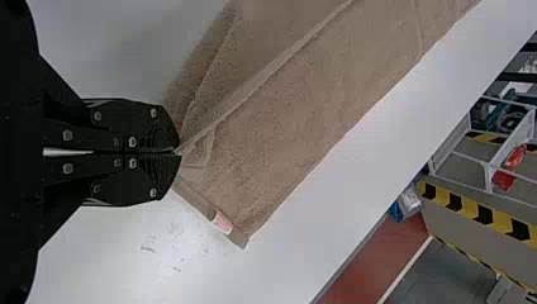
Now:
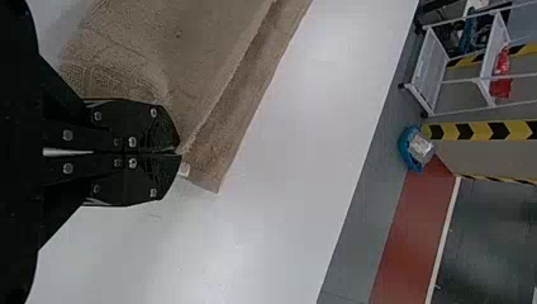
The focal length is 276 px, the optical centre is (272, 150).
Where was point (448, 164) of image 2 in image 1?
[428, 223]
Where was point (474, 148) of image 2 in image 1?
[456, 221]
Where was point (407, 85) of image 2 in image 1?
hidden
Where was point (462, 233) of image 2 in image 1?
[413, 285]
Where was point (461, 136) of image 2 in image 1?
[450, 205]
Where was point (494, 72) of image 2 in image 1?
[504, 164]
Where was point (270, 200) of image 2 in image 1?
[267, 268]
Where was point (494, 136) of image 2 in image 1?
[478, 218]
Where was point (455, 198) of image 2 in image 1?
[420, 253]
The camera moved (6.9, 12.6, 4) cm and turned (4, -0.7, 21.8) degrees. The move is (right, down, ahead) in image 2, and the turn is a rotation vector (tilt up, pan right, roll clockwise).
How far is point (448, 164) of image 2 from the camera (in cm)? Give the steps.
In image 1: (428, 223)
Lens distortion: small
Corrected for the turn = (428, 223) rotated by (-4, 0.7, -21.8) degrees = (455, 178)
Shift in y = 178 - 164 = 14 px
Pixels from centre = 178 - 150 = 28 px
Depth = (focal length · move down - pixels from centre · move ahead) / shift = (276 · 12.6 - 28 · 4) / 14 = (3477.6 - 112) / 14 = 3365.6 / 14 = 240.4 cm
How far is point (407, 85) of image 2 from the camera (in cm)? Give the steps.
In image 1: hidden, so can't triangulate
Depth by eye ≈ 195.4 cm
